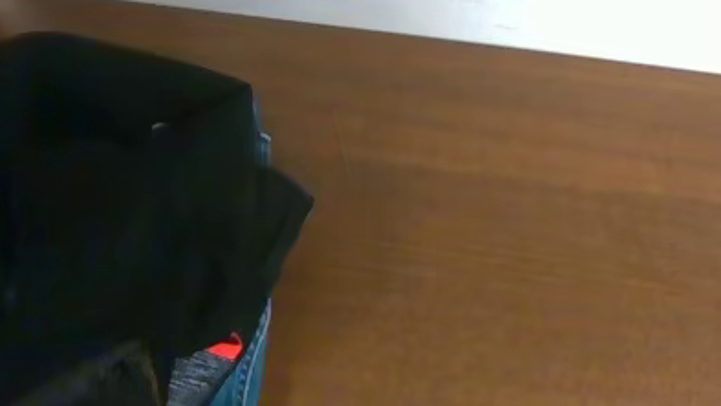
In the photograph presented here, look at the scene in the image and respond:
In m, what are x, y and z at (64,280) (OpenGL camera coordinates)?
(-0.152, -0.040, -0.338)

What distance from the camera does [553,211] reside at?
48.9cm

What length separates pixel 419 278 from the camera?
1.549 ft

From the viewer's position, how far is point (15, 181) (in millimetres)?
359

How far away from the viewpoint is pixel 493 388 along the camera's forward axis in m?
0.431

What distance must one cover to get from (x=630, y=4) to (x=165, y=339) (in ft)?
1.480

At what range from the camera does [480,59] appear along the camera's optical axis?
1.853ft

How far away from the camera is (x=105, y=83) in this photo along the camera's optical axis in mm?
382

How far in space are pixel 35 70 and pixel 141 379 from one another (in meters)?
0.341

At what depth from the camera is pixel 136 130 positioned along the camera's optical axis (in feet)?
1.244

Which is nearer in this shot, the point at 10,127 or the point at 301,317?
the point at 10,127

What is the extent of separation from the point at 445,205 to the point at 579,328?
0.145 metres

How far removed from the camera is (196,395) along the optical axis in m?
0.372

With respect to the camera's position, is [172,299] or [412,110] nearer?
[172,299]

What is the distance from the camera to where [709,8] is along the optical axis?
1.563ft

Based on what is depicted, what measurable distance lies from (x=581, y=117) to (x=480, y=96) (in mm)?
97

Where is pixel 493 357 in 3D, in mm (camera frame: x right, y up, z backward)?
(100, -115, -441)

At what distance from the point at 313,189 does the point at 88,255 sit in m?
0.206

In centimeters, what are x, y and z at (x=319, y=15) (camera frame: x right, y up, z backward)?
(-3.9, 18.5, -58.6)

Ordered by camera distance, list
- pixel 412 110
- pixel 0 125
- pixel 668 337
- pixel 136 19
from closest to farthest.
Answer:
pixel 0 125
pixel 668 337
pixel 412 110
pixel 136 19

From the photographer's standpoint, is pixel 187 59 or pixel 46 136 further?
pixel 187 59

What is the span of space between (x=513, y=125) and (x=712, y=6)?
206 millimetres

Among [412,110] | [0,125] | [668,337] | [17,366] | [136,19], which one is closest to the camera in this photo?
[17,366]
